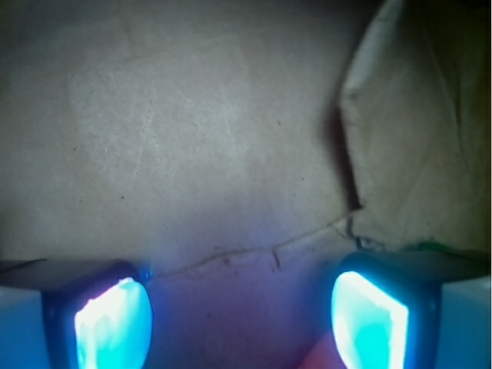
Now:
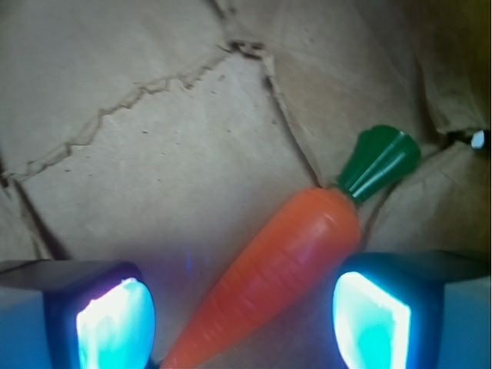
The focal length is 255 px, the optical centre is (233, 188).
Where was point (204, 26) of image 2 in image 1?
[323, 195]
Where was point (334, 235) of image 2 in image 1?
out of view
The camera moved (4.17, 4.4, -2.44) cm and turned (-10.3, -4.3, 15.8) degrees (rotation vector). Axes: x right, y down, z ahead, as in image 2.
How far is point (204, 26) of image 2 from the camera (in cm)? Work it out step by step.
Same point in image 1: (323, 195)
Lens distortion: too large to triangulate
Estimated depth: about 9.6 cm
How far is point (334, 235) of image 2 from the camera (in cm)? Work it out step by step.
Same point in image 1: out of view, so can't triangulate
Estimated depth: about 7.9 cm
